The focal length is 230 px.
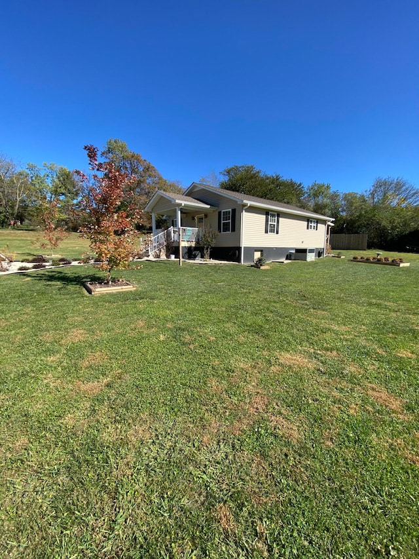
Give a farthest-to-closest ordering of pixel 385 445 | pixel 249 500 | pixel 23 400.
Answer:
pixel 23 400 → pixel 385 445 → pixel 249 500

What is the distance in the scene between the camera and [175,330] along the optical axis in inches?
142

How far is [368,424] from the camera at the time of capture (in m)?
1.88

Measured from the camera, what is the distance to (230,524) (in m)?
1.21

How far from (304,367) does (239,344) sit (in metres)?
0.88

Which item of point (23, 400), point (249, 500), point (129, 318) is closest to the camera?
point (249, 500)

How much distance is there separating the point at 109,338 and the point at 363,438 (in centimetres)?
307

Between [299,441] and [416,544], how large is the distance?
0.69 m

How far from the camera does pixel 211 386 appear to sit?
2.30m

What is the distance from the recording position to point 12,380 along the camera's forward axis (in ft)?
7.72

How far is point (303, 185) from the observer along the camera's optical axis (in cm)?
3238

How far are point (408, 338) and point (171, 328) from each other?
363 cm

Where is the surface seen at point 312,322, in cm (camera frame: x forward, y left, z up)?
(405, -183, -76)

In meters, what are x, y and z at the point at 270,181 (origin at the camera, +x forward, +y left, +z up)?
(29.78, -7.90, 12.81)

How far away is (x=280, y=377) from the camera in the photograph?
97.2 inches

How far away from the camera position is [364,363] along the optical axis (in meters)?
2.78

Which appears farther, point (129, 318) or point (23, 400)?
point (129, 318)

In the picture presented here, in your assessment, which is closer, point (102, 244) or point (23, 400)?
point (23, 400)

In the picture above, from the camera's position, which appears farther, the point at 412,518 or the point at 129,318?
the point at 129,318

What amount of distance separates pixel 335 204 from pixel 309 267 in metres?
27.9

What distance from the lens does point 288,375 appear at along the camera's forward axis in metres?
2.50

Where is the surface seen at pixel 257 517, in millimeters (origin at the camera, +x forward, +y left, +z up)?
(1238, -261, -1289)

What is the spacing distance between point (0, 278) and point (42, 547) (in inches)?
354
